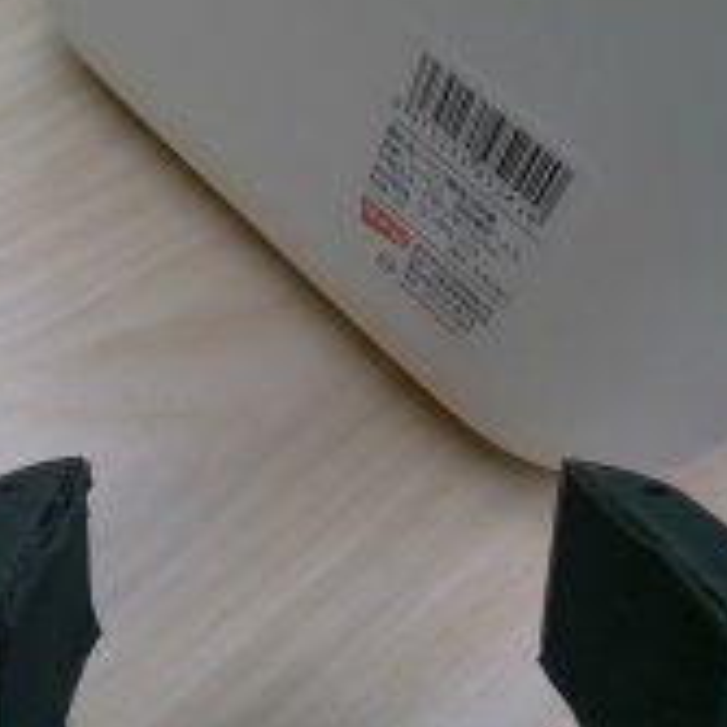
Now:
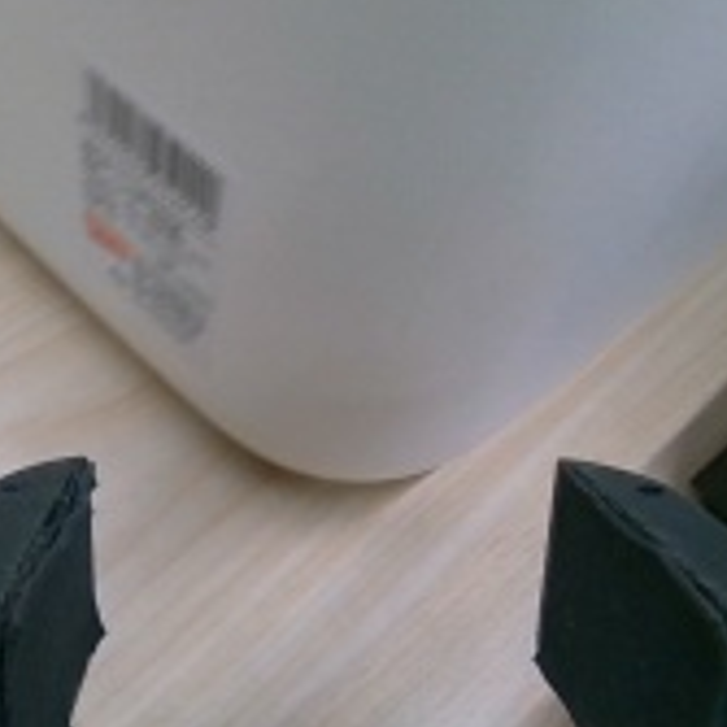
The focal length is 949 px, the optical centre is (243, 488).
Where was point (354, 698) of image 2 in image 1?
[502, 590]
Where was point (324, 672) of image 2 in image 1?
[472, 564]
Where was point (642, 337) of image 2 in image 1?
out of view
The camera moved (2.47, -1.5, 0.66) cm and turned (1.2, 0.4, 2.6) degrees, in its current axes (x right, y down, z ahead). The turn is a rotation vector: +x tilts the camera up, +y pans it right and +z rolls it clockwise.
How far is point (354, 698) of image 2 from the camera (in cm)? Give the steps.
Match in image 1: (502, 590)
Lens distortion: small
Corrected for the turn = (502, 590) rotated by (-1.2, -0.4, -2.6) degrees = (500, 598)
Disparity in x = 500 - 354 = 146 px
Pixels from centre = 500 - 243 = 257 px
Depth = (focal length · move right - pixels from centre · move ahead) / disparity = (949 · 2.47 - 257 · 0.66) / 146 = (2344.03 - 169.62) / 146 = 2174.41 / 146 = 14.9 cm
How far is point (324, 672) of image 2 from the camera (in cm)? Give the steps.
Match in image 1: (472, 564)
Lens distortion: small
Corrected for the turn = (472, 564) rotated by (-1.2, -0.4, -2.6) degrees = (469, 574)
Disparity in x = 469 - 324 = 145 px
Pixels from centre = 469 - 243 = 226 px
Depth = (focal length · move right - pixels from centre · move ahead) / disparity = (949 · 2.47 - 226 · 0.66) / 145 = (2344.03 - 149.16) / 145 = 2194.87 / 145 = 15.1 cm
